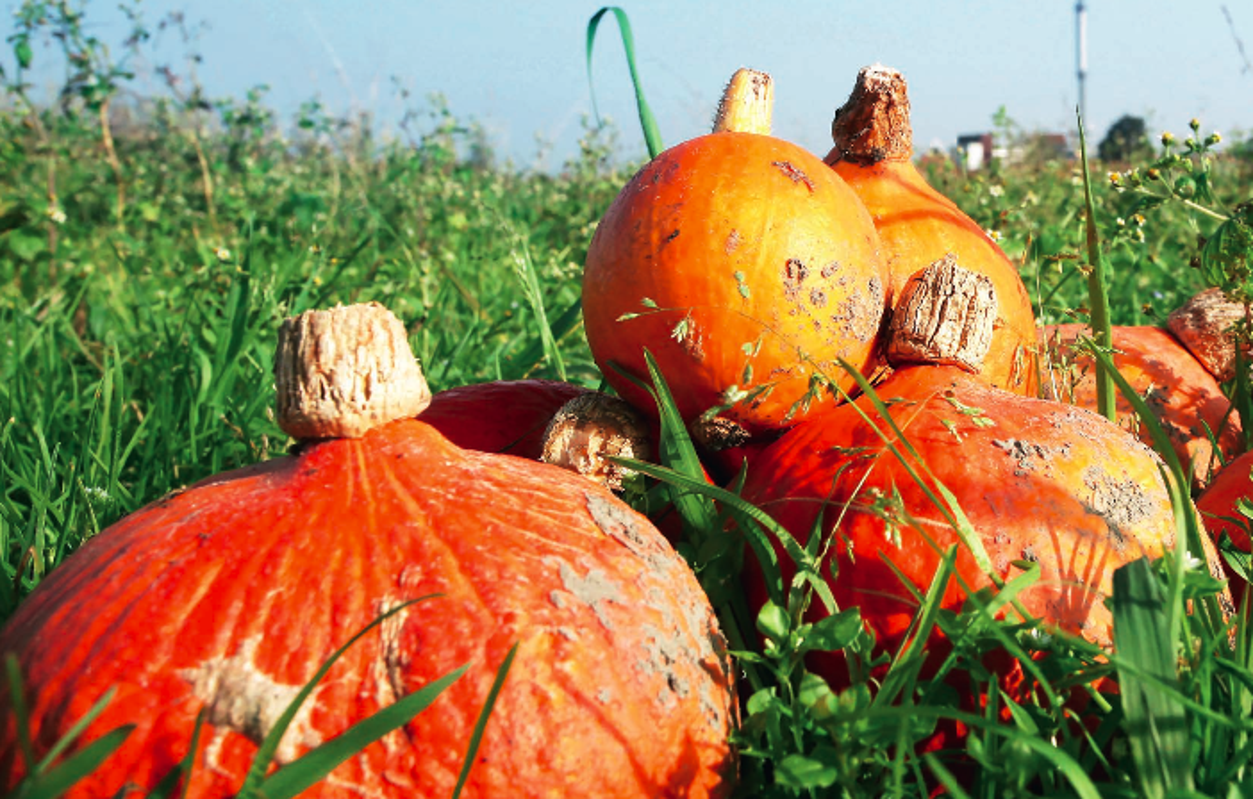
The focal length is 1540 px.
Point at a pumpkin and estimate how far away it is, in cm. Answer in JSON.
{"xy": [987, 473], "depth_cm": 54.8}
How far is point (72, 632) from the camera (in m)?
0.47
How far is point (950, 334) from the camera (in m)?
0.60
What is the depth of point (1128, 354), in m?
0.81
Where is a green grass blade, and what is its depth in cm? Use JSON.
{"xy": [1096, 291], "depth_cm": 66.9}
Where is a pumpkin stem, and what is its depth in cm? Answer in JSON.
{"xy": [345, 373], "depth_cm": 51.0}
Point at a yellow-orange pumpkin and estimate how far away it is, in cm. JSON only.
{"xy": [734, 279], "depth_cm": 57.7}
